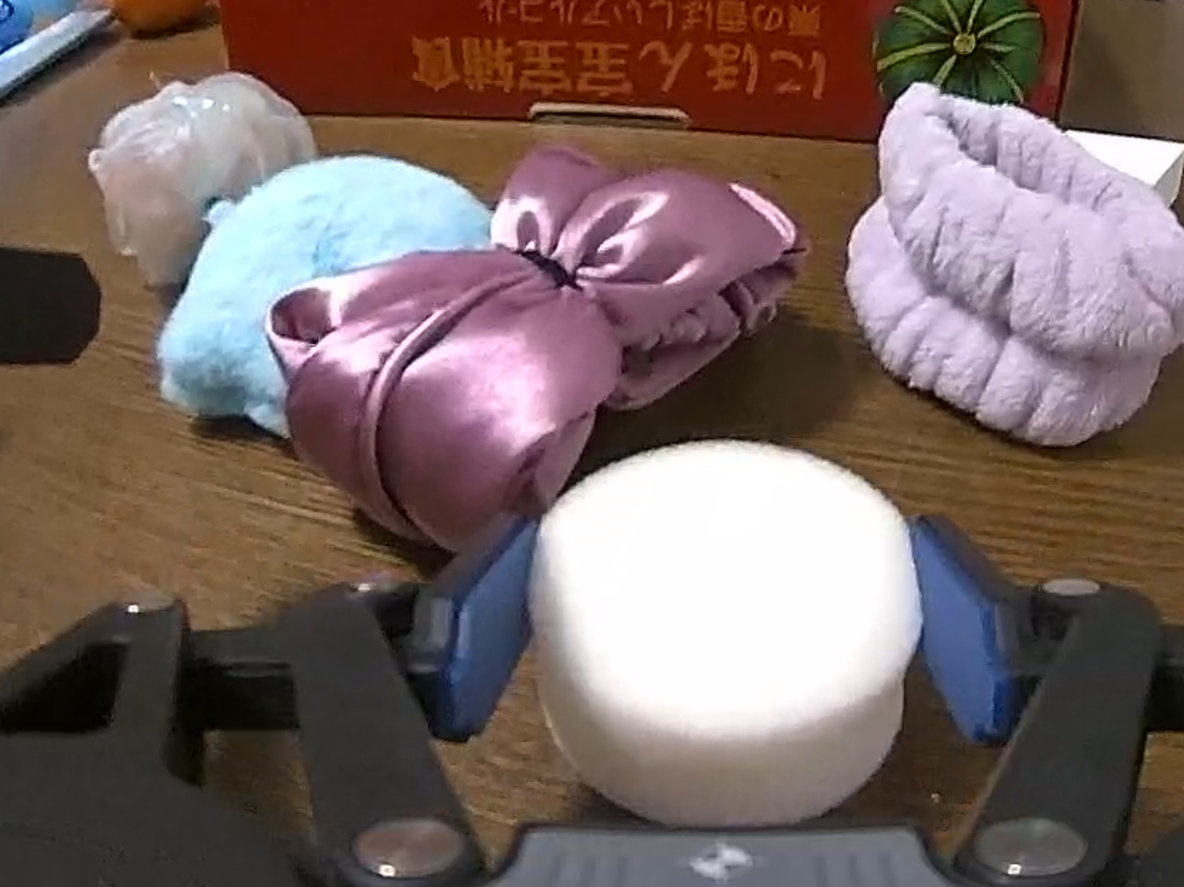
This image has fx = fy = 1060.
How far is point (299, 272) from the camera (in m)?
0.221
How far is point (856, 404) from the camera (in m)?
0.238
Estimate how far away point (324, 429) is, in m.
0.176
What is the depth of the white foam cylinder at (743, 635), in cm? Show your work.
Physical size ~ 4.6 cm
Endpoints: (535, 635), (917, 635)
Size in pixels = 917 - 535 = 382 px
Depth = focal length * physical size / size in pixels = 1060 * 4.6 / 382 = 12.8 cm
